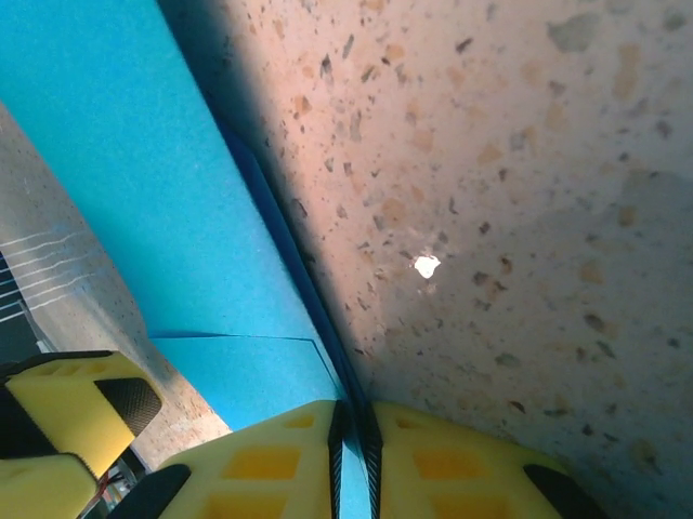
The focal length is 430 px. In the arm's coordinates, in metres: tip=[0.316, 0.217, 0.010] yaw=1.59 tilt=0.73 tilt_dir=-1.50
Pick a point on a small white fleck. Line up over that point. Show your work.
Small white fleck: pixel (428, 265)
Where the gripper would land: (354, 421)
Offset right in the picture ~ 0.014 m
Offset up in the picture ~ 0.042 m
Picture right, in the arm's axes = (cos(yaw), sin(yaw)) = (cos(1.59), sin(1.59)) = (-0.019, 1.000)
Picture up, in the arm's axes = (-sin(yaw), cos(yaw)) = (-1.000, -0.019)
Move = offset right * picture right + offset up * picture up = 0.014 * (-0.019, 1.000) + 0.042 * (-1.000, -0.019) = (-0.042, 0.013) m
New position = tip + move = (0.316, 0.217) + (-0.042, 0.013) = (0.274, 0.230) m
Distance to move = sqrt((-0.042)**2 + 0.013**2) = 0.044 m
Lined up already (within 0.02 m)? 0.044 >= 0.02, so no
